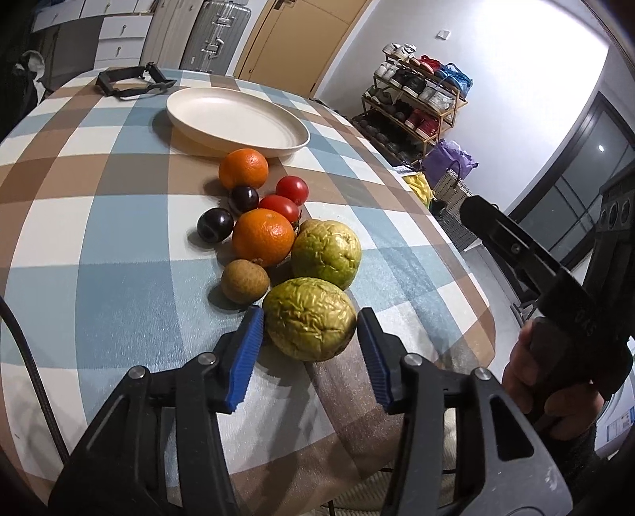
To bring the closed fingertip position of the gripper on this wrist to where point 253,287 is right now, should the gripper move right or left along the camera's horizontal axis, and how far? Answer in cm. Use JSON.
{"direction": "left", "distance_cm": 3.5}

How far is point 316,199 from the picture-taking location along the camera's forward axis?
293mm

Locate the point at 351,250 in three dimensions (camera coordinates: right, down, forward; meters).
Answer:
(0.028, 0.001, 0.165)

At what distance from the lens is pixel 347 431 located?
0.13 metres

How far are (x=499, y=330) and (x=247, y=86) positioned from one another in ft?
7.14

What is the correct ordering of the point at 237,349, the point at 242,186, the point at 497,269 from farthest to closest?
the point at 497,269
the point at 242,186
the point at 237,349

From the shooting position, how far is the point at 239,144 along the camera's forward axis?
24.2cm

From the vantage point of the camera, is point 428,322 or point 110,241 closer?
point 110,241

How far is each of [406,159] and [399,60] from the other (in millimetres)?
891

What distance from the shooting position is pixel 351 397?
14.9cm

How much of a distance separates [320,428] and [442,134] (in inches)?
84.78

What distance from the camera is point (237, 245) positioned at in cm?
16.8

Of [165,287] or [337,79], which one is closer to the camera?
[165,287]

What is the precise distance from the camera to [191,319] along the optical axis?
0.14m

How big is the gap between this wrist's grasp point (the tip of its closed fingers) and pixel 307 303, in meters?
0.02

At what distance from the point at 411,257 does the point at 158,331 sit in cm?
30.0

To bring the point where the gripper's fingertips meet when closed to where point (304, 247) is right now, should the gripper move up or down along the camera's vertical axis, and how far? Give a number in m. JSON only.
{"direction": "up", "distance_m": 0.036}

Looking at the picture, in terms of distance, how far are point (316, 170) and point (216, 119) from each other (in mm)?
173

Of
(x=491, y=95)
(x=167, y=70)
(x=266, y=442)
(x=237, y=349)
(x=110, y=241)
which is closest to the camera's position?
(x=237, y=349)

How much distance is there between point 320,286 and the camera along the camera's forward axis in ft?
0.41

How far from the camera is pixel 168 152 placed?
22.5cm

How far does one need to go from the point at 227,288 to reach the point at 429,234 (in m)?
0.36

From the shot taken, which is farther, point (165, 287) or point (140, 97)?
point (140, 97)

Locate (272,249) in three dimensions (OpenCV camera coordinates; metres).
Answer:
(-0.026, 0.000, 0.166)

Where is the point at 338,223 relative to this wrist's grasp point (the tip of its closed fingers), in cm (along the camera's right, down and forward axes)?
(2.0, -5.4, 4.8)

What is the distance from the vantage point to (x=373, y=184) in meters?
0.41

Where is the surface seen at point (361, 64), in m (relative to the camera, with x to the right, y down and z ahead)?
(0.586, -2.120, 2.172)
